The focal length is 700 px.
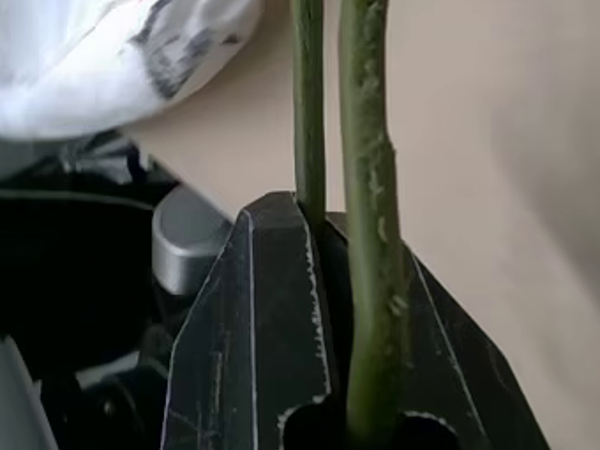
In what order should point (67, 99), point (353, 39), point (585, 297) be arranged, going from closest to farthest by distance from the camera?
point (353, 39) → point (585, 297) → point (67, 99)

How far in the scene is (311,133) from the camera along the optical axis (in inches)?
3.33

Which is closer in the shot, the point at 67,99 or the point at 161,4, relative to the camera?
the point at 161,4

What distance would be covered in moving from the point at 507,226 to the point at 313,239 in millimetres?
58

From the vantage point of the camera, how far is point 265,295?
2.68 inches

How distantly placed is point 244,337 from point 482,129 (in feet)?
0.253

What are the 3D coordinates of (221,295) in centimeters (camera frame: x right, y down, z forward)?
(-0.8, 0.7, 7.1)

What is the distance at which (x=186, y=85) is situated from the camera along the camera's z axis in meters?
0.190

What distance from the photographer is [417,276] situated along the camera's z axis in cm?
7.3

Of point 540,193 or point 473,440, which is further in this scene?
point 540,193

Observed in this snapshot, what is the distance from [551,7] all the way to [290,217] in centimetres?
6.1

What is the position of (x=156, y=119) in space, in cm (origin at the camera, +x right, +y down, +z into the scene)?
(-4.5, -3.3, 21.6)

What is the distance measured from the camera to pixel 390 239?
0.062 meters

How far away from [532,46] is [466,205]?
0.031m

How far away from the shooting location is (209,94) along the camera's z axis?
19.2 centimetres

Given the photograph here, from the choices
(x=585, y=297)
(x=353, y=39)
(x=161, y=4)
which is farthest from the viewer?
(x=161, y=4)

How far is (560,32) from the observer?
0.112m

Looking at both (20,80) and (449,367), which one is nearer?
(449,367)

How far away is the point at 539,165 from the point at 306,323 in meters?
0.068

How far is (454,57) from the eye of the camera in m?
0.128

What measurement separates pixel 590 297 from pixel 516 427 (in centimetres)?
6.1

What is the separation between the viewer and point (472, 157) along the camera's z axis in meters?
0.128

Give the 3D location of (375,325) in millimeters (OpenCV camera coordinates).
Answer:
(6, 9, 62)
